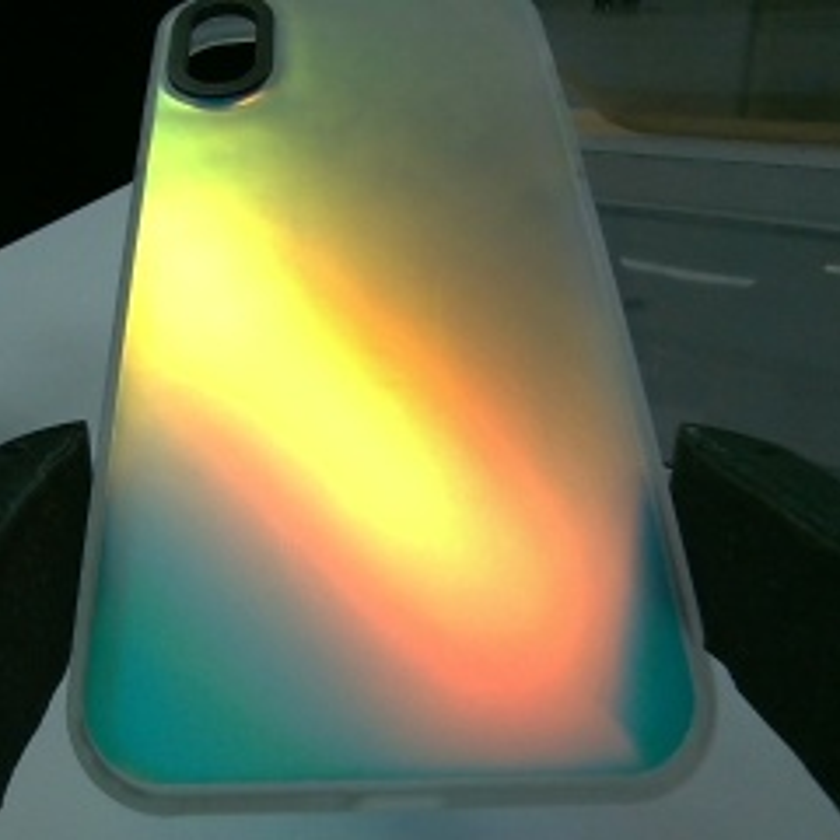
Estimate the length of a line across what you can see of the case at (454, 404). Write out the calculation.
Actual size ≈ 6.4 cm
Opposite edges: (110, 404), (645, 404)
Apparent size = 645 - 110 = 535 px
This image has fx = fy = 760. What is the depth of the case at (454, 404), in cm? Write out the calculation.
Distance = focal length * actual size / apparent size = 760 * 6.4 / 535 = 9.1 cm
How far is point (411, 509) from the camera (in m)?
0.09
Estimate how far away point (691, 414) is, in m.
0.21
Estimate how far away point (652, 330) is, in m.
0.21
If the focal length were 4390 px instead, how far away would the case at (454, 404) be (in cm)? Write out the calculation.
Distance = focal length * actual size / apparent size = 4390 * 6.4 / 535 = 52.5 cm
